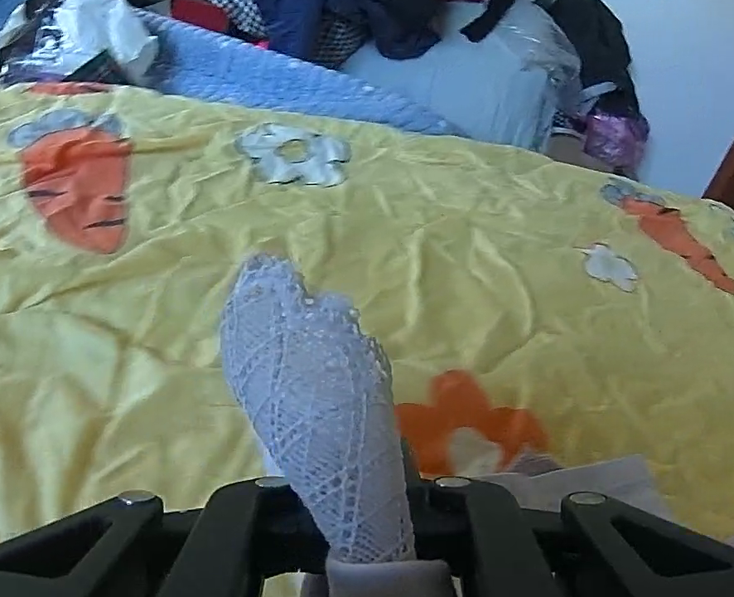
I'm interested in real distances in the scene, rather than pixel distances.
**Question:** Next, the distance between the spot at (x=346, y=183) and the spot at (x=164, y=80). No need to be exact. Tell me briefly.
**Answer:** 0.29m

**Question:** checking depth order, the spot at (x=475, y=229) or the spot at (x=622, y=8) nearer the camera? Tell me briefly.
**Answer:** The spot at (x=475, y=229) is closer.

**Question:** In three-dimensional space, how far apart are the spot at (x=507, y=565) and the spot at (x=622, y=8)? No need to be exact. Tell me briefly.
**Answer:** Just about 1.99m.

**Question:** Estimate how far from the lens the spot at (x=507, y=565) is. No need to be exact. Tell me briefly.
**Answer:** It's 0.07m away.

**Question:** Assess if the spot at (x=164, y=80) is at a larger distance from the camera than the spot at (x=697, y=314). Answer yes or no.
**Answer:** Yes

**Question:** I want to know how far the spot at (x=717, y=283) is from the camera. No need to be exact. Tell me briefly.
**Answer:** About 0.55m from the camera.

